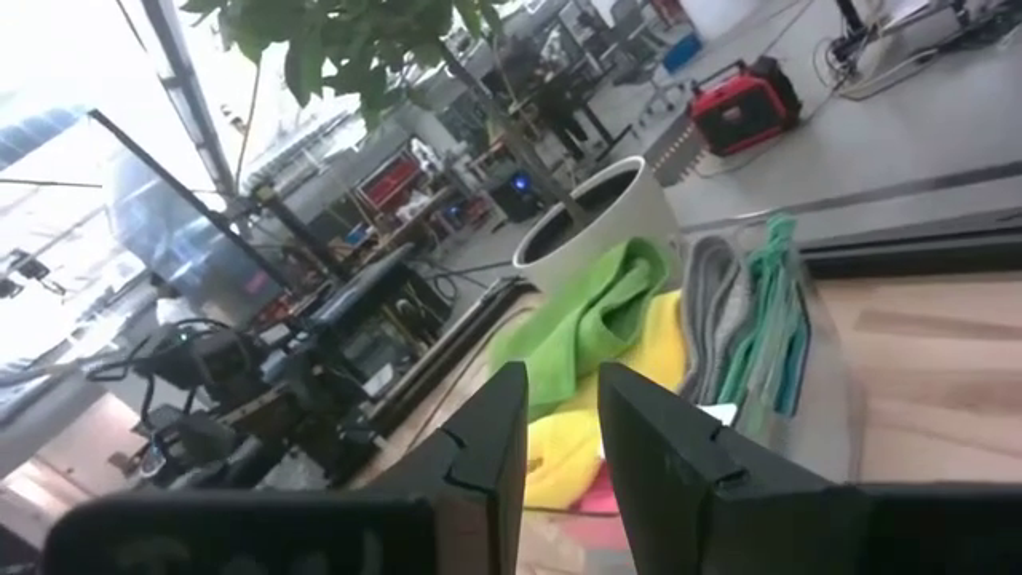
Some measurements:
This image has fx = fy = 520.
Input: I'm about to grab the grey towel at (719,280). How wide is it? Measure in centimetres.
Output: Just about 2.8 centimetres.
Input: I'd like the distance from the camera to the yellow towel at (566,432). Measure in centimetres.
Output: Somewhere near 25.2 centimetres.
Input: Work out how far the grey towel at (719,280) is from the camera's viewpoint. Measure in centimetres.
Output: Roughly 24.4 centimetres.
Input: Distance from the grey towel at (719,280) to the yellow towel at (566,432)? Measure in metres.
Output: Looks like 0.103 metres.
